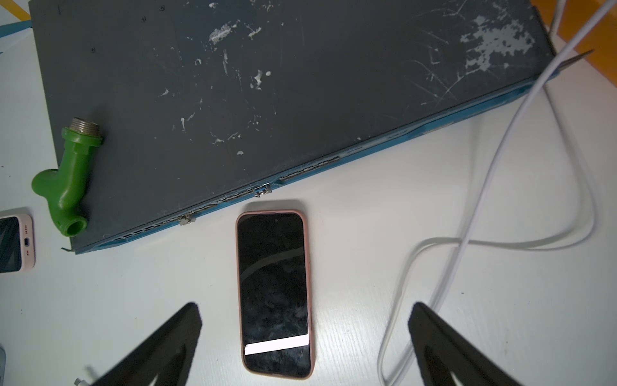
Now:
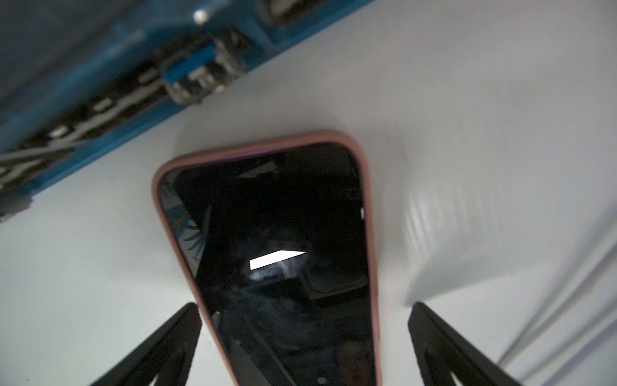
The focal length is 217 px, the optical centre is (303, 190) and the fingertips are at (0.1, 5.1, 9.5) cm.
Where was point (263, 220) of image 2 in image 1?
[270, 236]
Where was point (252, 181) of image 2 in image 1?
[268, 222]
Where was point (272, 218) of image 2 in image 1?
[273, 236]
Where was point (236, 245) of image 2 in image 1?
[258, 246]
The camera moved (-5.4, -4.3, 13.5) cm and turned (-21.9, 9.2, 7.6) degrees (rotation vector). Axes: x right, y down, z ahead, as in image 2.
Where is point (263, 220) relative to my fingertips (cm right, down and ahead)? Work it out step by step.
Match in image 1: (270, 236)
Lens distortion: small, but non-square pixels can throw off triangulation
Depth by eye: about 8.1 cm
Right of the camera = (x - centre x) * depth / focal length = (263 - 303) * 8.1 / 217 = -1.5 cm
Down from the camera = (y - centre y) * depth / focal length = (220 - 190) * 8.1 / 217 = 1.1 cm
Offset = (right, down, depth) - fingertips = (-1.5, 1.1, 8.1) - (0.1, 5.1, 9.5) = (-1.6, -4.0, -1.4) cm
Between the fingers? no
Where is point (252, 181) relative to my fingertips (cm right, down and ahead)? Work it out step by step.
Match in image 1: (268, 222)
Lens distortion: small, but non-square pixels can throw off triangulation
Depth by eye: about 7.6 cm
Right of the camera = (x - centre x) * depth / focal length = (252 - 303) * 7.6 / 217 = -1.8 cm
Down from the camera = (y - centre y) * depth / focal length = (181 - 190) * 7.6 / 217 = -0.3 cm
Offset = (right, down, depth) - fingertips = (-1.8, -0.3, 7.6) - (0.1, 5.1, 9.5) = (-1.9, -5.4, -1.9) cm
Between the fingers? no
